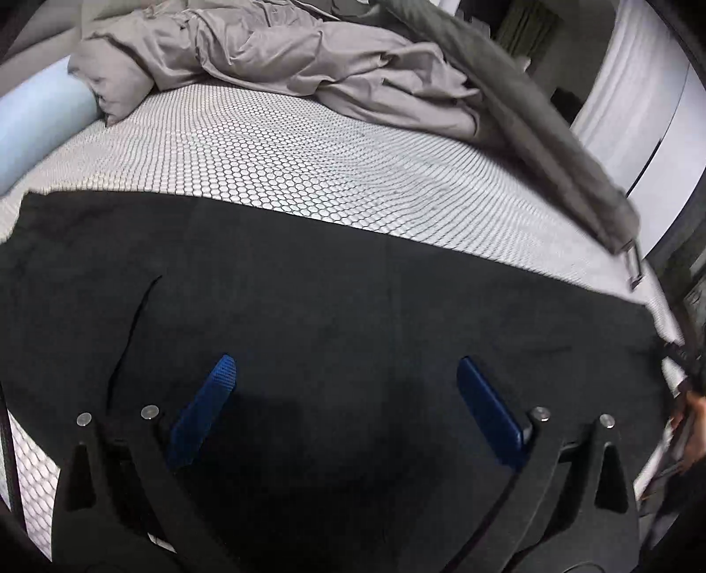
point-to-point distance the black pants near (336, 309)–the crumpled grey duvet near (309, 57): 0.497 meters.
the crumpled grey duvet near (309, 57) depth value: 0.396 meters.
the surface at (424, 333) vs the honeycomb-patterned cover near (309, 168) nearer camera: The surface at (424, 333).
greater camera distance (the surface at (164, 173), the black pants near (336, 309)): The surface at (164, 173).
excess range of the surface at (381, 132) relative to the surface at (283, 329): 0.283 meters.
